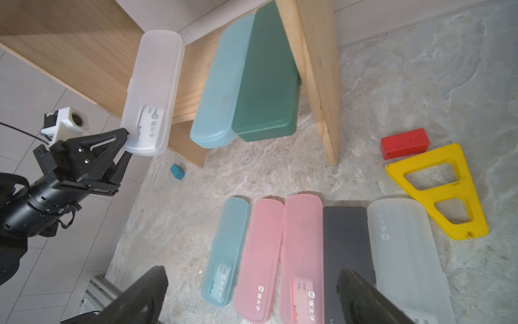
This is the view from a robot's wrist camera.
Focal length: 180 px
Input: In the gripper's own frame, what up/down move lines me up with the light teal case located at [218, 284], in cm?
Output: Move 29.4 cm down.
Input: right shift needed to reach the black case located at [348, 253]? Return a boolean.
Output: True
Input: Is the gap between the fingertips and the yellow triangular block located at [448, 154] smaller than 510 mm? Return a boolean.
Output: True
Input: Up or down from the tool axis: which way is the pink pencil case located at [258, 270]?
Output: It's down in the gripper's frame.
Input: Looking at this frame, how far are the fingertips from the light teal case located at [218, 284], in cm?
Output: 35.7 cm from the fingertips.
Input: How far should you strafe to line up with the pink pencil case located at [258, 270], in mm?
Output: Probably 12 mm to the right.
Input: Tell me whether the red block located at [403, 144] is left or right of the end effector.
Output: Right for the red block located at [403, 144].
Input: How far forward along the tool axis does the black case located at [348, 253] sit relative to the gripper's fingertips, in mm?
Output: 148 mm in the pointing direction.
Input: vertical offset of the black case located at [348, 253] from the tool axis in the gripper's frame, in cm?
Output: Shift 15.5 cm down.
